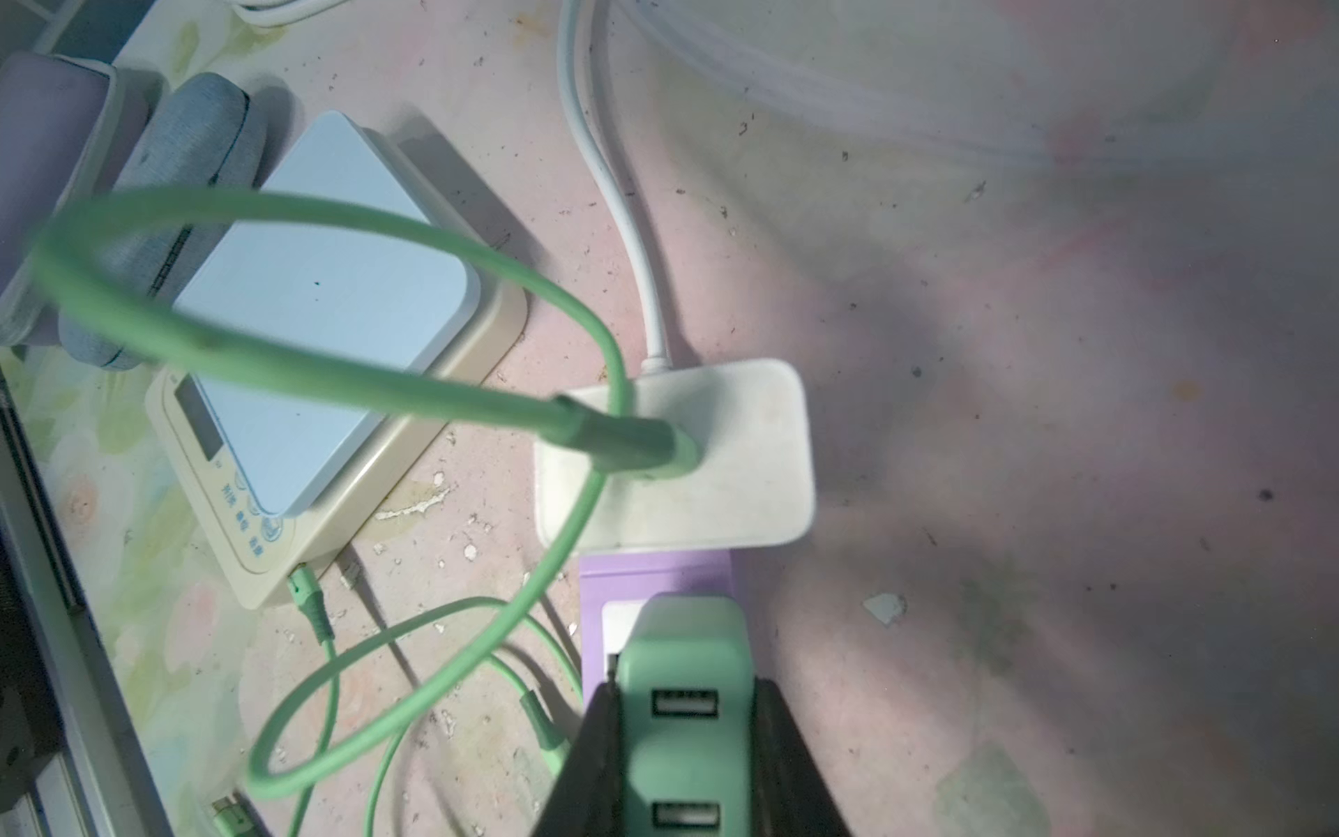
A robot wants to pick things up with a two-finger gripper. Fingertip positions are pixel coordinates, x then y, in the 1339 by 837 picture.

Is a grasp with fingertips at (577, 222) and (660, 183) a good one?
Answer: Yes

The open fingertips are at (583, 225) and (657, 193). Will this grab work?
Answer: Yes

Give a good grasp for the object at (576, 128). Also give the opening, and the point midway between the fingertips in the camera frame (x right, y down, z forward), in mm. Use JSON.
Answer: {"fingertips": [[588, 225], [651, 188]], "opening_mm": 31, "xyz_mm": [-24, -91, 202]}

